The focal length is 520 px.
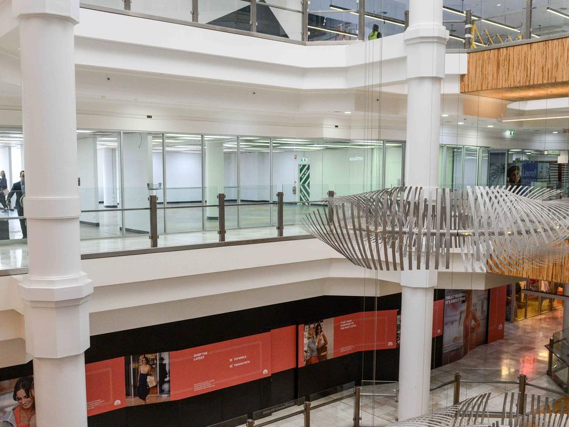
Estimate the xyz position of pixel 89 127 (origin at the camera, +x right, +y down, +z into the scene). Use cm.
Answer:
(-406, -180, 1090)

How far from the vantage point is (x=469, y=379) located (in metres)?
12.9

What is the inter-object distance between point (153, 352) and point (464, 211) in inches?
311

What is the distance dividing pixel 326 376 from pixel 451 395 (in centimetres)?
312

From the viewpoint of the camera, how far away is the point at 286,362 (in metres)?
12.5

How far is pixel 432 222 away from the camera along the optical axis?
4.54 meters

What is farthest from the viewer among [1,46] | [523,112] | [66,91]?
[523,112]

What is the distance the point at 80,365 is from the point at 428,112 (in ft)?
21.8

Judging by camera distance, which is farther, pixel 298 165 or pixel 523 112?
pixel 298 165

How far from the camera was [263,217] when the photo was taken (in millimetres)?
10292

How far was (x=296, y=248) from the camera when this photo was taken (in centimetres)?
1028

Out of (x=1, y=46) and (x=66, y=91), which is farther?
(x=1, y=46)

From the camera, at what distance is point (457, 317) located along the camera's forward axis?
50.2ft

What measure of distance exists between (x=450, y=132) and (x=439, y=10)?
2.08 m

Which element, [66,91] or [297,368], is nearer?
[66,91]

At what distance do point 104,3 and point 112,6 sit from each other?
12 cm

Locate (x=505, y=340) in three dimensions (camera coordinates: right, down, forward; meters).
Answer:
(7.10, 4.09, 16.34)

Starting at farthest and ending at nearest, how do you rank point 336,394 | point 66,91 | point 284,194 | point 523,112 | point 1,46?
point 336,394, point 284,194, point 523,112, point 1,46, point 66,91

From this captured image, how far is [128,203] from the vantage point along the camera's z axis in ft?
36.0

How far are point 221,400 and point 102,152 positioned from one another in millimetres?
6051

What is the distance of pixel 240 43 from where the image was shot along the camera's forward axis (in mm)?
9947

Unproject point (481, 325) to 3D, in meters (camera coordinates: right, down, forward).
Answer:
(6.22, 3.53, 16.07)

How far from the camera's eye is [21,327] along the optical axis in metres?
7.61
